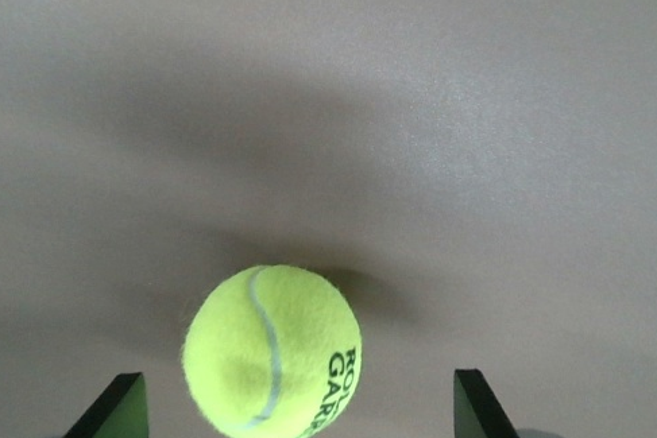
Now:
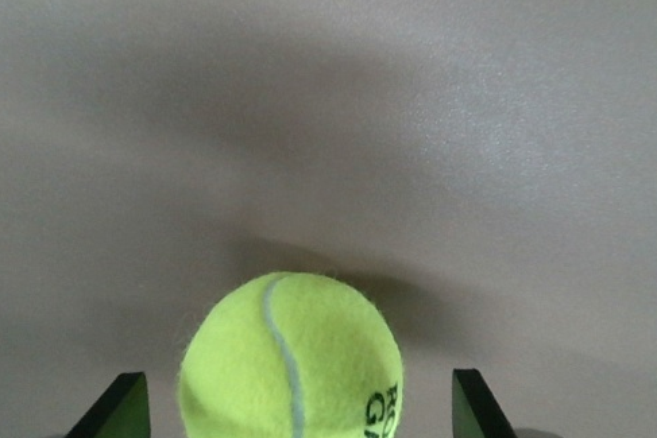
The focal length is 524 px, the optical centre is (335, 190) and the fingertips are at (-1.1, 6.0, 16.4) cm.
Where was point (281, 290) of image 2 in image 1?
[262, 277]
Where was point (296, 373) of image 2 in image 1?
[274, 336]
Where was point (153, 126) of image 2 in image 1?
[149, 142]
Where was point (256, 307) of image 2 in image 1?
[244, 290]
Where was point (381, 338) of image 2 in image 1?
[342, 313]
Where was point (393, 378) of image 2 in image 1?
[351, 342]
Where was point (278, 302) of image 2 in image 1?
[260, 285]
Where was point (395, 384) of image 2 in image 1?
[354, 348]
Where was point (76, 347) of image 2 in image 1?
[75, 333]
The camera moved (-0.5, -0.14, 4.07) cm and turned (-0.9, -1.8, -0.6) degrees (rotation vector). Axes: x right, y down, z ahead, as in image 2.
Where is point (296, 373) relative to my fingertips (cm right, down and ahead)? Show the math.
Match in image 1: (274, 336)
Lens distortion: small
Without the rotation = (274, 336) rotated by (0.9, 1.8, 0.6) degrees = (289, 326)
Shift in y = 326 - 373 = -47 px
Pixels from centre = 326 - 190 = 136 px
Depth = (focal length * move down - pixels from centre * move ahead) / shift = (524 * (-0.14) - 136 * 4.07) / (-47) = (-73.36 - 553.52) / (-47) = -626.88 / (-47) = 13.3 cm
Right of the camera = (x - centre x) * depth / focal length = (296 - 335) * 13.3 / 524 = -1.0 cm
Down from the camera = (y - centre y) * depth / focal length = (373 - 190) * 13.3 / 524 = 4.6 cm
From the fingertips = (right, down, depth) - fingertips = (-1.0, 4.6, 13.3) - (-1.1, 6.0, 16.4) = (0.1, -1.4, -3.1) cm
Would closing now pinch that exact spot? maybe
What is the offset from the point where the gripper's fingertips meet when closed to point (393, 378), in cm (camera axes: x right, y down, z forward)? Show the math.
Match in image 1: (351, 342)
Lens distortion: small
Without the rotation = (351, 342) rotated by (0.9, 1.8, 0.6) degrees = (366, 334)
Shift in y = 334 - 378 = -44 px
Pixels from centre = 334 - 190 = 144 px
Depth = (focal length * move down - pixels from centre * move ahead) / shift = (524 * (-0.14) - 144 * 4.07) / (-44) = (-73.36 - 586.08) / (-44) = -659.44 / (-44) = 15.0 cm
Right of the camera = (x - centre x) * depth / focal length = (393 - 335) * 15.0 / 524 = 1.7 cm
Down from the camera = (y - centre y) * depth / focal length = (378 - 190) * 15.0 / 524 = 5.4 cm
From the fingertips = (right, down, depth) - fingertips = (1.7, 5.4, 15.0) - (-1.1, 6.0, 16.4) = (2.8, -0.6, -1.4) cm
Would closing now pinch that exact spot? maybe
